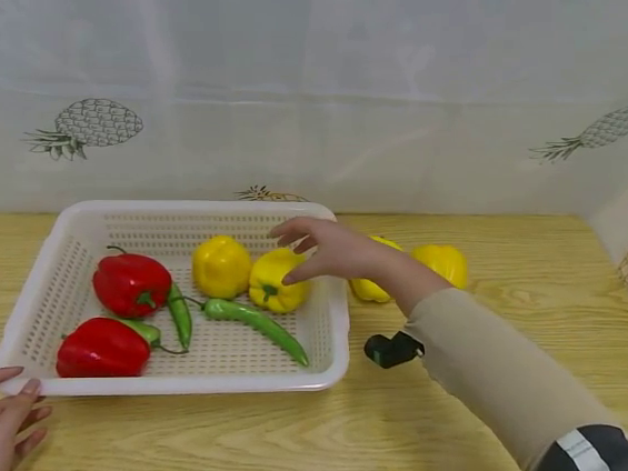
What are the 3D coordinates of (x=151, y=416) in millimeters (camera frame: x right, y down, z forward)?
(-176, 216, 584)

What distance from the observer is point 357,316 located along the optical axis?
69.4 centimetres

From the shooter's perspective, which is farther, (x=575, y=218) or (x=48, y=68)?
(x=575, y=218)

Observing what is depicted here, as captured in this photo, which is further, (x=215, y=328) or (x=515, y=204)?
(x=515, y=204)

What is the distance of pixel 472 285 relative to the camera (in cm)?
71.6

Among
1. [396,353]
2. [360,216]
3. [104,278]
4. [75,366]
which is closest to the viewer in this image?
[396,353]

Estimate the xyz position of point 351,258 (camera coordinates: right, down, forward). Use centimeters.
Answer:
(3.7, 2.4, 49.7)

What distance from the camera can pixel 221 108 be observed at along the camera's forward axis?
53.5 cm

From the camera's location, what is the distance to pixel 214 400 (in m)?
0.592

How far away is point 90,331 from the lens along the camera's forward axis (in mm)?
571

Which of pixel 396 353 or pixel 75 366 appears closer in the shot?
pixel 396 353

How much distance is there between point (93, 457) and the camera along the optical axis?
0.557 m

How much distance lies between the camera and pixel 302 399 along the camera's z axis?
0.599 m

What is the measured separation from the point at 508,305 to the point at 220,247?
39.2 centimetres

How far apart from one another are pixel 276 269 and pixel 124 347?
0.630 feet

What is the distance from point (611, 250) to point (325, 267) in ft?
1.649

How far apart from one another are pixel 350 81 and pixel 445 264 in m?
0.296

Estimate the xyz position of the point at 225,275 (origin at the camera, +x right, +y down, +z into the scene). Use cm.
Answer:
(-10.9, 5.4, 64.0)

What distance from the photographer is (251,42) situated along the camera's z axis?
45.3 cm

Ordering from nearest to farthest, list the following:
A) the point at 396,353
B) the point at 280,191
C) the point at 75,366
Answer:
the point at 396,353 → the point at 75,366 → the point at 280,191

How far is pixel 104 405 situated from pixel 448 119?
519 mm

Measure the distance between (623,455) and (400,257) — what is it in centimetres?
22.7

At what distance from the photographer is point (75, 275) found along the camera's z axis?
0.635 m
